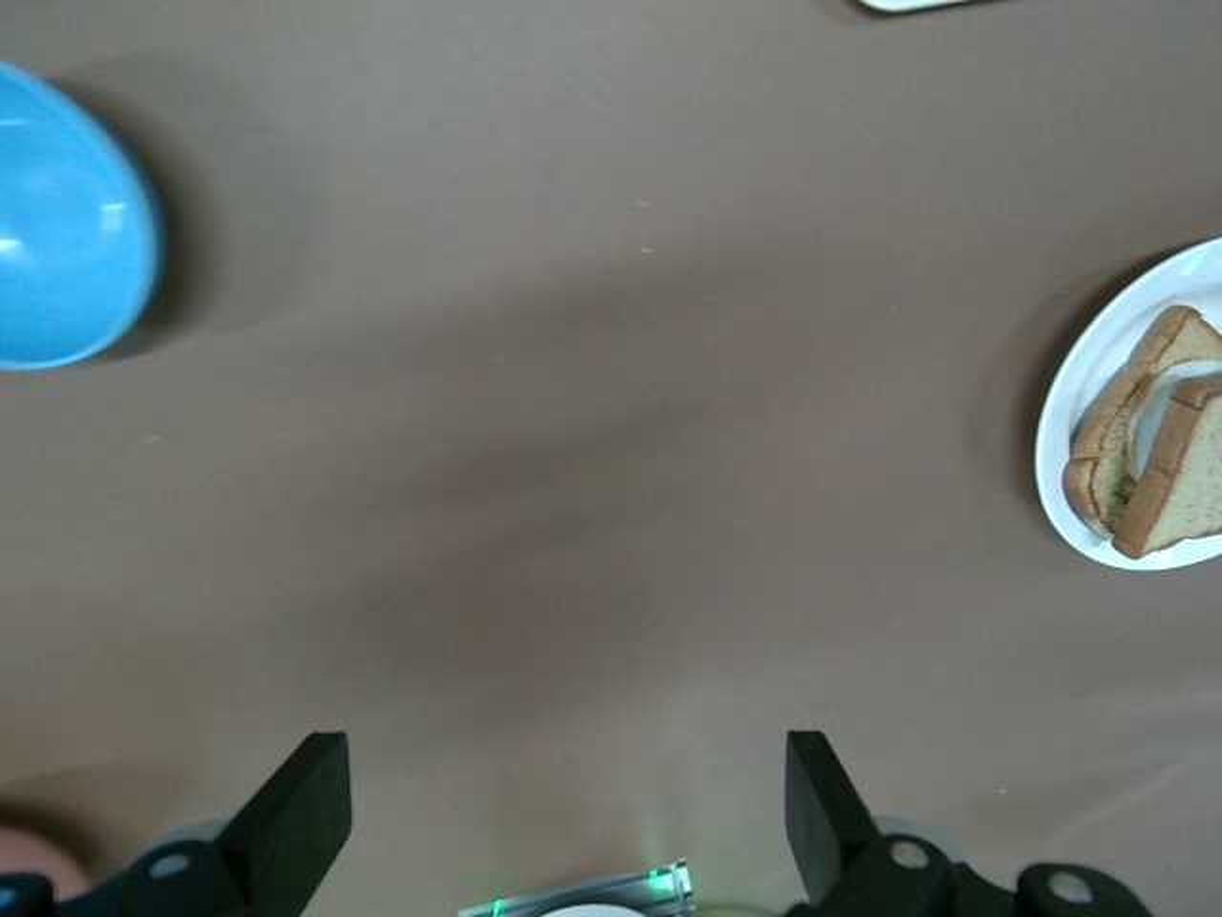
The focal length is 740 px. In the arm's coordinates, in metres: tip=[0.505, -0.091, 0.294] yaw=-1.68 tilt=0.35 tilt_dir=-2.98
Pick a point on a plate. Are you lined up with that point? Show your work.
Plate: pixel (79, 214)
Spot straight below the gripper: (546, 364)
Offset right in the image ≈ -0.231 m
Offset up in the image ≈ 0.093 m
Image right, in the arm's axes = (cos(yaw), sin(yaw)) = (cos(-1.68), sin(-1.68)) = (-0.109, -0.994)
Image up, in the arm's axes = (-sin(yaw), cos(yaw)) = (0.994, -0.109)
Move = offset right * image right + offset up * image up = -0.231 * (-0.109, -0.994) + 0.093 * (0.994, -0.109) = (0.118, 0.219) m
New position = tip + move = (0.505, -0.091) + (0.118, 0.219) = (0.623, 0.128) m
Length of the move = sqrt(0.118^2 + 0.219^2) = 0.249 m
Lined up (within 0.02 m)? 0.249 >= 0.02, so no
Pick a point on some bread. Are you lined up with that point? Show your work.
Bread: pixel (1177, 497)
Spot straight below the gripper: (546, 364)
Offset right in the image ≈ 0.365 m
Offset up in the image ≈ -0.078 m
Image right, in the arm's axes = (cos(yaw), sin(yaw)) = (cos(-1.68), sin(-1.68)) = (-0.109, -0.994)
Image up, in the arm's axes = (-sin(yaw), cos(yaw)) = (0.994, -0.109)
Move = offset right * image right + offset up * image up = 0.365 * (-0.109, -0.994) + (-0.078) * (0.994, -0.109) = (-0.117, -0.354) m
New position = tip + move = (0.505, -0.091) + (-0.117, -0.354) = (0.388, -0.445) m
Length of the move = sqrt((-0.117)^2 + (-0.354)^2) = 0.373 m
Lined up (within 0.02 m)? 0.373 >= 0.02, so no
